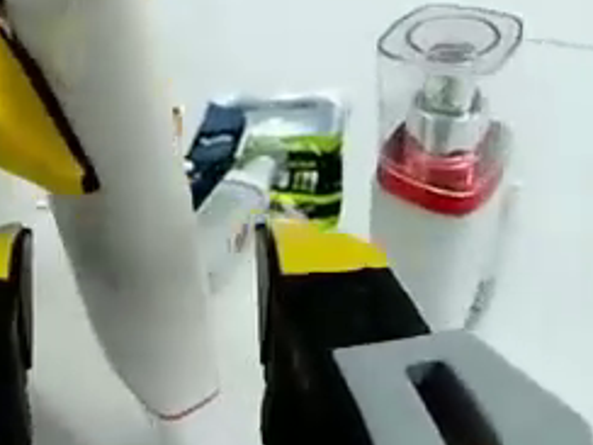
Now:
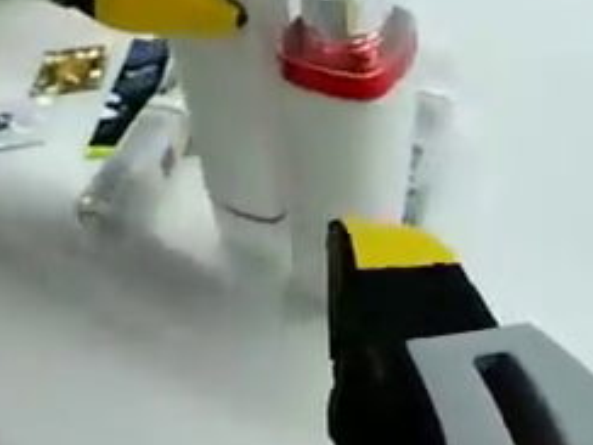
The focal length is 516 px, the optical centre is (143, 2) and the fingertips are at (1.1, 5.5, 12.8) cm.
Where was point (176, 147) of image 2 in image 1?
[249, 228]
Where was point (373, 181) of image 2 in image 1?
[452, 286]
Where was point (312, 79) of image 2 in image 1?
[410, 192]
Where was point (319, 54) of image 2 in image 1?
[418, 169]
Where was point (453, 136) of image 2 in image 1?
[517, 222]
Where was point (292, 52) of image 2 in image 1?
[392, 164]
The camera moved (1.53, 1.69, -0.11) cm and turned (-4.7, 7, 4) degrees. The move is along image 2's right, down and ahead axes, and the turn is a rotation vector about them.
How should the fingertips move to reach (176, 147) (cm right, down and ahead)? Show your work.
Match in image 1: (249, 228)
Lens distortion: too large to triangulate
Depth ≈ 29.3 cm
Right of the camera ≈ 1.9 cm
Down from the camera ≈ 8.4 cm
Offset = (right, down, depth) - fingertips = (1.9, 8.4, 29.3) - (1.1, 5.5, 12.8) = (0.8, 2.9, 16.5) cm
Between the fingers? no
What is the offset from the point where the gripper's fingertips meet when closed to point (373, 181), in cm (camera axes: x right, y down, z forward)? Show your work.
Match in image 1: (452, 286)
Lens distortion: too large to triangulate
Depth ≈ 14.7 cm
Right of the camera ≈ 7.4 cm
Down from the camera ≈ 5.7 cm
Offset = (right, down, depth) - fingertips = (7.4, 5.7, 14.7) - (1.1, 5.5, 12.8) = (6.3, 0.2, 1.9) cm
Between the fingers? no
